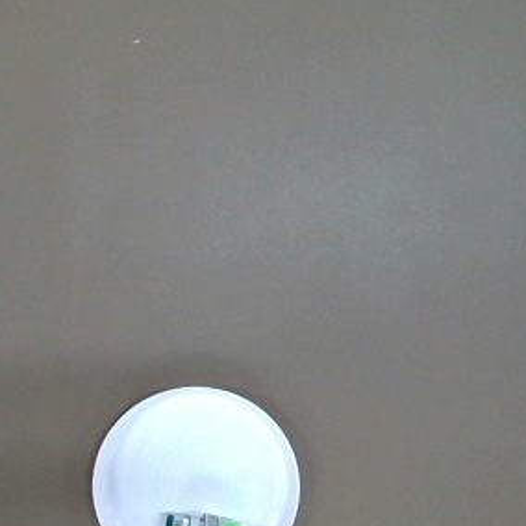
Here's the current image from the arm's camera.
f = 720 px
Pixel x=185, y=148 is 0.0 cm above the work surface.
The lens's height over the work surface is 63.6 cm.
